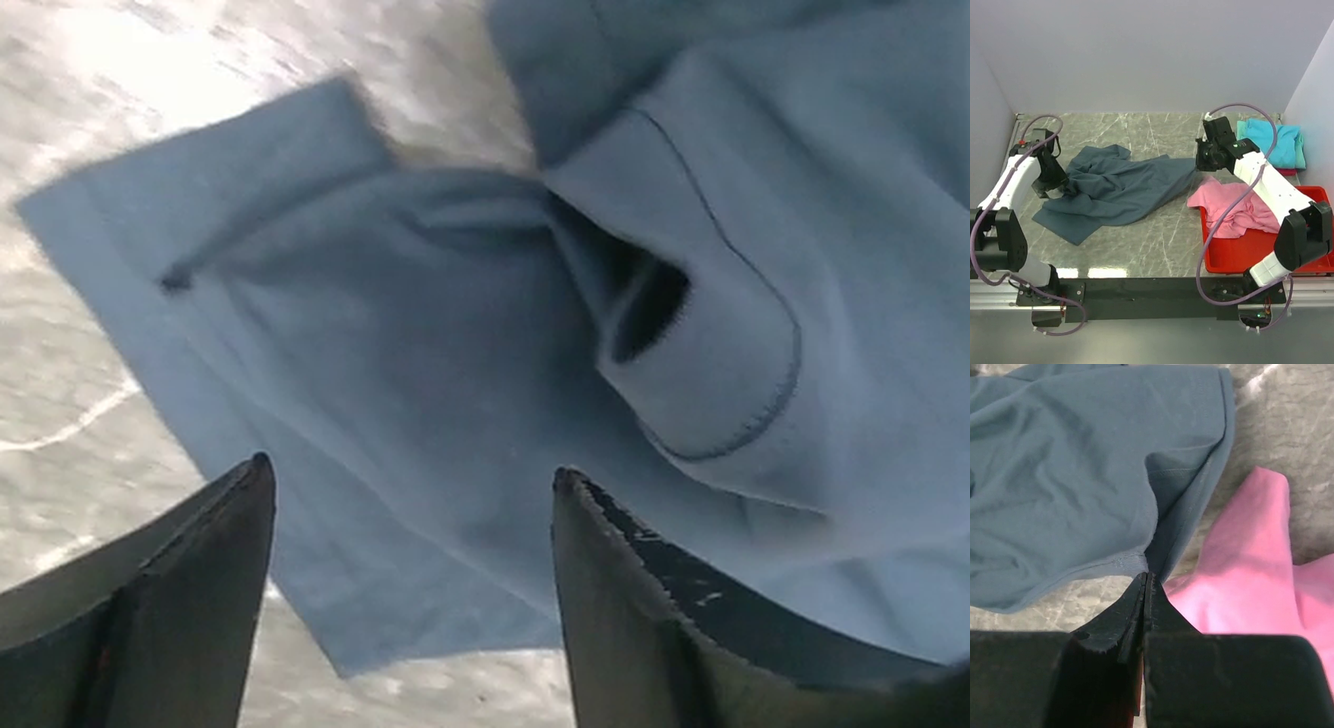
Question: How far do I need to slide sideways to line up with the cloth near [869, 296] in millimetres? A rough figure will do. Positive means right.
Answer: 91

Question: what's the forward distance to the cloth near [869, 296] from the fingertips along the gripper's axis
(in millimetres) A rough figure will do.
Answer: 39

